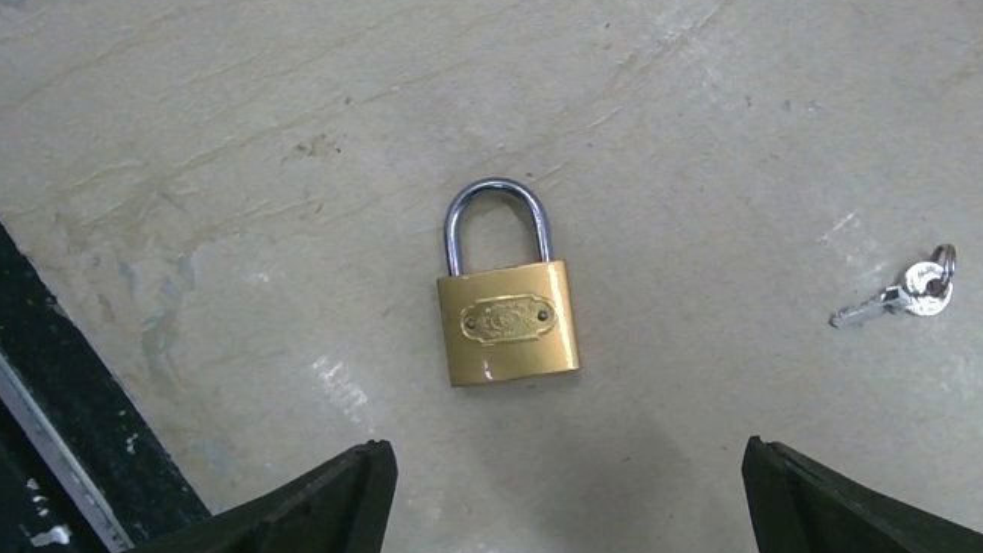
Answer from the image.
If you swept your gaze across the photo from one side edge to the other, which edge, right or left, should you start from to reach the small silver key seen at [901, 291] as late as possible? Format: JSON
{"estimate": "left"}
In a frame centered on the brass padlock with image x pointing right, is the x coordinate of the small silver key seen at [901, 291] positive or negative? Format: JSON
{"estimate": "positive"}
